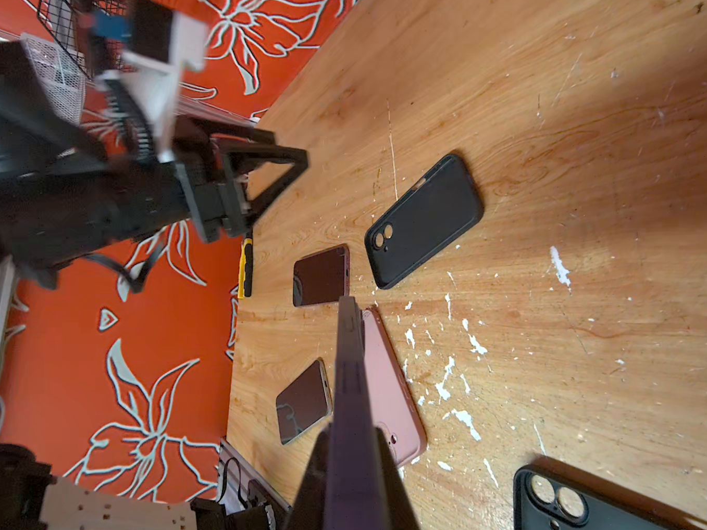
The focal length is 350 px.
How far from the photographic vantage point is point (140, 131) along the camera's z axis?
9.13 inches

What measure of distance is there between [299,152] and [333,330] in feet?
0.873

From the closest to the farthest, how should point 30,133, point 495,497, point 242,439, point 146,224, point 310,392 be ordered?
1. point 30,133
2. point 146,224
3. point 495,497
4. point 310,392
5. point 242,439

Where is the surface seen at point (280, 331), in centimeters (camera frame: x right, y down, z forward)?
(-13.0, 11.0, 62.7)

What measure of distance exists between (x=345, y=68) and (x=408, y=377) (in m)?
0.438

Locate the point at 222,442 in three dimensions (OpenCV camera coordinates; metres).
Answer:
(-0.301, 0.379, 0.819)

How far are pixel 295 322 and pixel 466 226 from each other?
35.3 cm

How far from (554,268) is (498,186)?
81mm

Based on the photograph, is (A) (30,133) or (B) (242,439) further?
(B) (242,439)

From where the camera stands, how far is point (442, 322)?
0.334 metres

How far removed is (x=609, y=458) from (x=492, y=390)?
0.270 feet

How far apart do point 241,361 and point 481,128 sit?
2.167ft

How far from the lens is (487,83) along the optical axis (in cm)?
31.7

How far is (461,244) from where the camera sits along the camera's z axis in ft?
1.068

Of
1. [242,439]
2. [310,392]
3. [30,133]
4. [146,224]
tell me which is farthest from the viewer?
[242,439]

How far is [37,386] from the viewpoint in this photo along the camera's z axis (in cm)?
65.8

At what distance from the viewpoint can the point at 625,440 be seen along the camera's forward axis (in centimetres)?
21.5

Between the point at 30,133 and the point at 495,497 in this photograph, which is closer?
the point at 30,133

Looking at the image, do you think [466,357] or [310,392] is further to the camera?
[310,392]

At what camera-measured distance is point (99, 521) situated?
382mm

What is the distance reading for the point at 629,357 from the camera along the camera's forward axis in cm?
21.6

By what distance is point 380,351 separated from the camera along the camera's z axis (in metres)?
0.395

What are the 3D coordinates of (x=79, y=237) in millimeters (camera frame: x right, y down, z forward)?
(-180, -17, 228)
